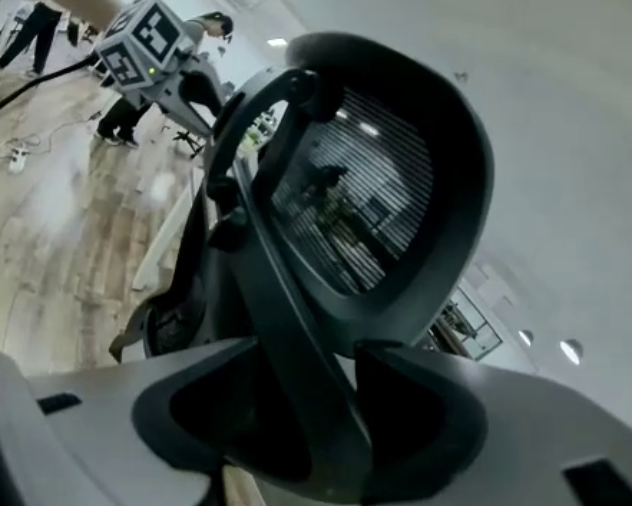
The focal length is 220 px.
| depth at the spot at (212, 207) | 6.2 inches |
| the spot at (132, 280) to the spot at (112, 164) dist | 44.7 inches |
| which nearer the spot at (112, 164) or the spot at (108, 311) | the spot at (108, 311) |
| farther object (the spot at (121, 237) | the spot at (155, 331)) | the spot at (121, 237) |
